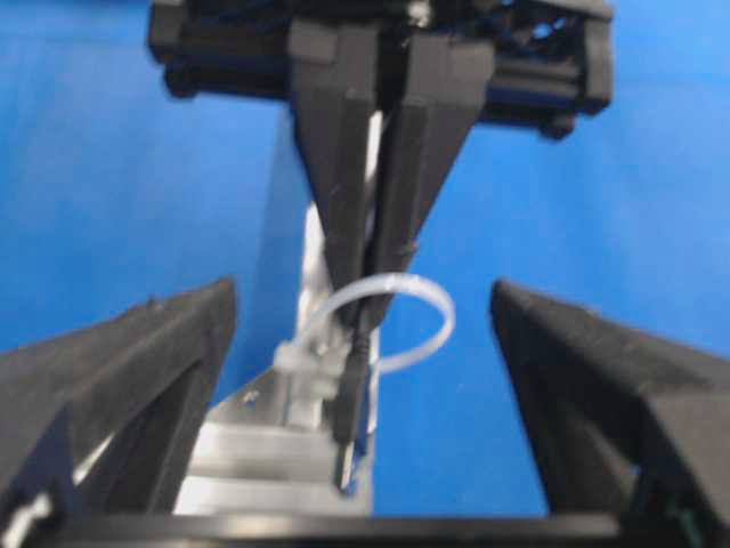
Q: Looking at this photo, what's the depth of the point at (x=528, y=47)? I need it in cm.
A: 20.4
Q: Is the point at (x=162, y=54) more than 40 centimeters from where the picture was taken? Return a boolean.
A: false
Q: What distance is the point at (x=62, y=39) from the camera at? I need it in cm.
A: 40.9
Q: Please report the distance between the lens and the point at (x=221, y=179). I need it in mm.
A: 346
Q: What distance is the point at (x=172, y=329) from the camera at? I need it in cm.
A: 11.2
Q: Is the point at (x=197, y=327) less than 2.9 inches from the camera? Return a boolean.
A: false
